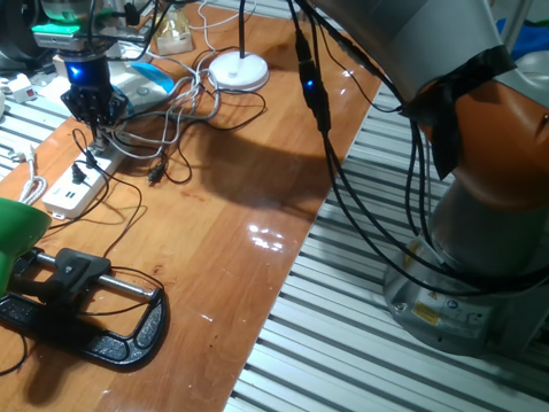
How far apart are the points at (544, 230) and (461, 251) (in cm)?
10.1
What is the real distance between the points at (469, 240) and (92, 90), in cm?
67.5
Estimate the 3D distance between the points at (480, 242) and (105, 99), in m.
0.67
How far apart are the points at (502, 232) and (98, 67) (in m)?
0.69
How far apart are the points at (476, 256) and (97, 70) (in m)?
0.67
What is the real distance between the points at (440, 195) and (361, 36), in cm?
25.6
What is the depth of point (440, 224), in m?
0.69
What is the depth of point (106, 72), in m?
0.94
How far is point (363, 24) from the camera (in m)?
0.56
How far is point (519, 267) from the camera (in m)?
0.66
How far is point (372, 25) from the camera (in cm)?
55.8
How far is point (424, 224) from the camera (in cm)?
71.8
